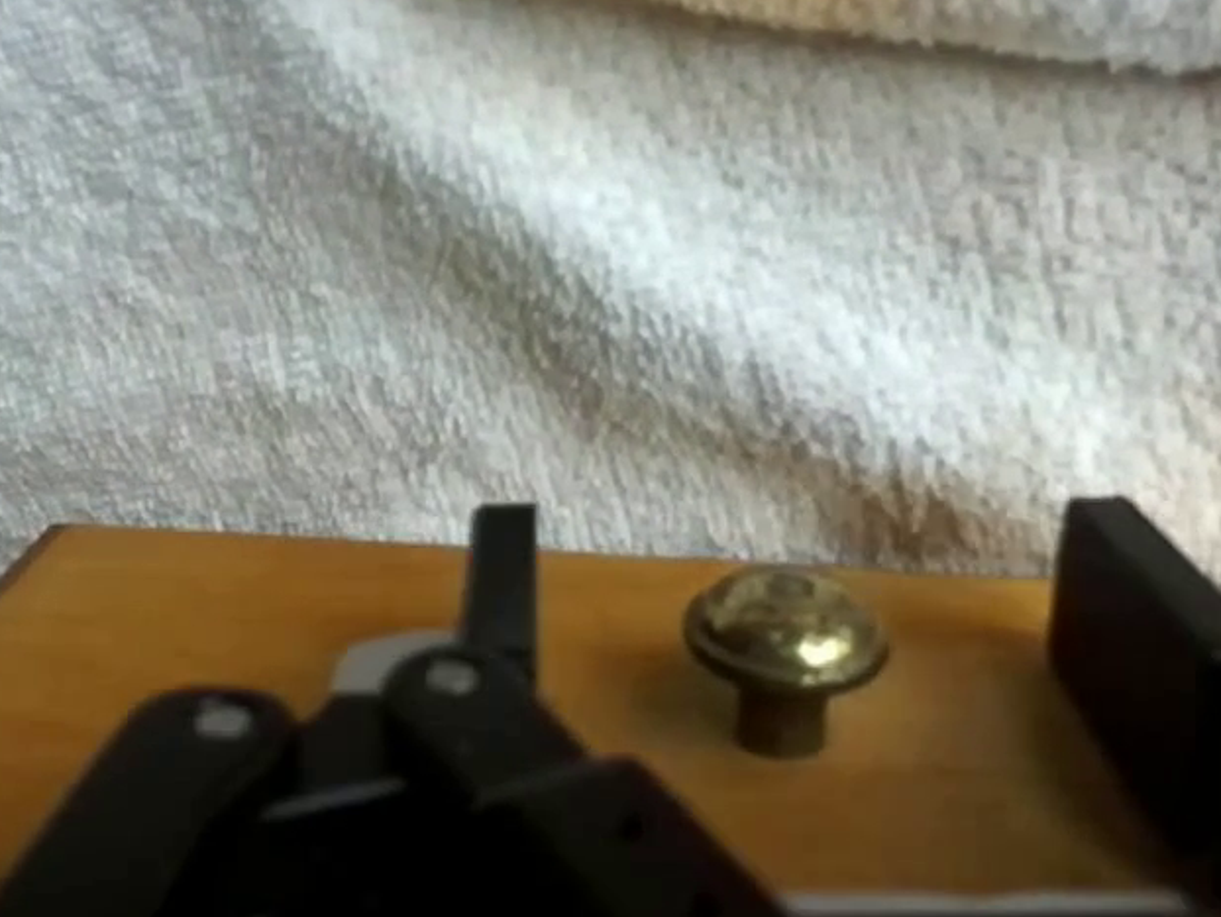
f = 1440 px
A gripper closing on the knob near column 786, row 635 needs an opening of about 18 millimeters.
The depth of the knob near column 786, row 635 is 153 millimeters.
